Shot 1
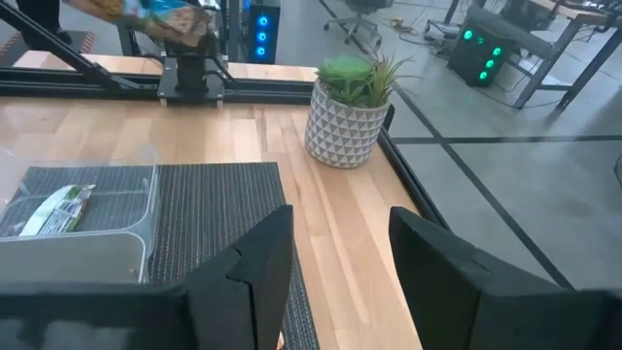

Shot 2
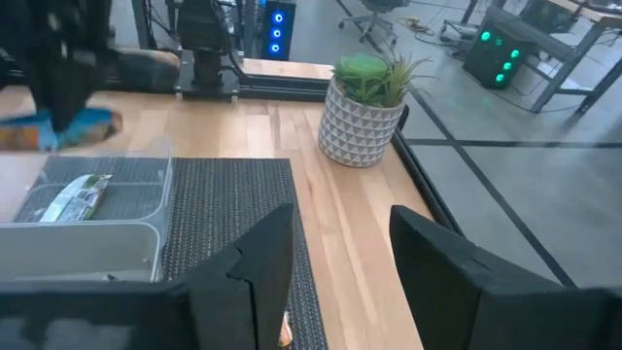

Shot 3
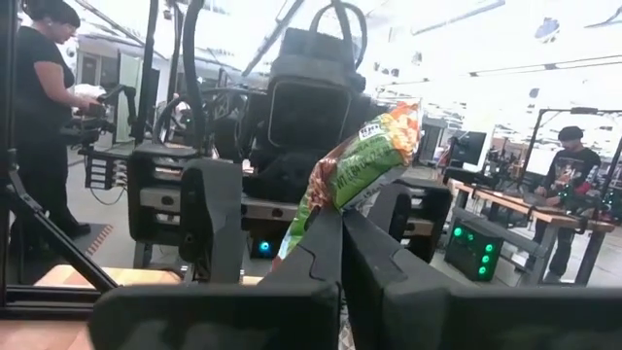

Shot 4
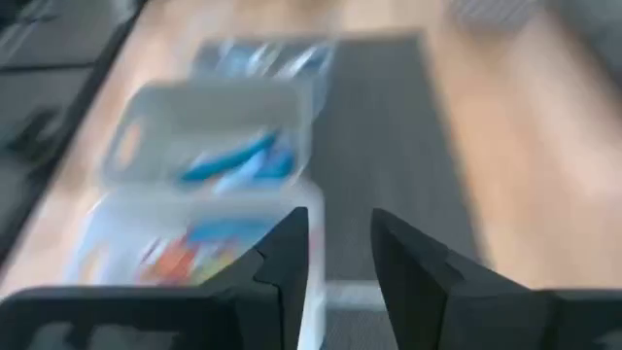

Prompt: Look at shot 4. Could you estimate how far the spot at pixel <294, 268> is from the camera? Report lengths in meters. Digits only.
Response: 0.07

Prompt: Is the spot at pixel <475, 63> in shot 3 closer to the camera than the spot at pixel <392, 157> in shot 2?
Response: no

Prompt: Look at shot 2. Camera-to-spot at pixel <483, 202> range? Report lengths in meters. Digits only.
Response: 1.86

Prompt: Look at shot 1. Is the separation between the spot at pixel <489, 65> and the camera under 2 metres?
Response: no

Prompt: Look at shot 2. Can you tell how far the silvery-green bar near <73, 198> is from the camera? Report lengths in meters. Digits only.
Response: 0.38

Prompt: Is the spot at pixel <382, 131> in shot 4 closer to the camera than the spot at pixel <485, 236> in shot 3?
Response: yes

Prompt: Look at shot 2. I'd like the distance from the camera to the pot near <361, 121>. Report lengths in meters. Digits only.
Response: 0.49

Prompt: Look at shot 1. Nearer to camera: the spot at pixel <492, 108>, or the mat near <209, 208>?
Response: mat near <209, 208>

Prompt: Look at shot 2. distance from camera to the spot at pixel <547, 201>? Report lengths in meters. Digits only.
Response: 1.98

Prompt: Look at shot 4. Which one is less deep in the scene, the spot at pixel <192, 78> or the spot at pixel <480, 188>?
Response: spot at pixel <480, 188>

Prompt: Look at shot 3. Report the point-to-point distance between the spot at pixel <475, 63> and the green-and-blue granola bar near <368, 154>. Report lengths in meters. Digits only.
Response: 5.65

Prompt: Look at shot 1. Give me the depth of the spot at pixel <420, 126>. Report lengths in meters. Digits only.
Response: 2.42

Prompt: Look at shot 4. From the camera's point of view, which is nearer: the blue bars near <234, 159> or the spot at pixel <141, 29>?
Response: blue bars near <234, 159>

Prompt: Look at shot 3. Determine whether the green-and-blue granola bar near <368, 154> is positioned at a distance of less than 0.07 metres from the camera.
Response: no

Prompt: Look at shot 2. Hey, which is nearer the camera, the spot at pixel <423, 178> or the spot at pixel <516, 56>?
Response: spot at pixel <423, 178>

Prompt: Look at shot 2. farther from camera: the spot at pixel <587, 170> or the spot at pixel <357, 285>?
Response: spot at pixel <587, 170>

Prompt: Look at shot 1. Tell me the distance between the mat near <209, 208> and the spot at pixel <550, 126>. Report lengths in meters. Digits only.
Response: 3.34

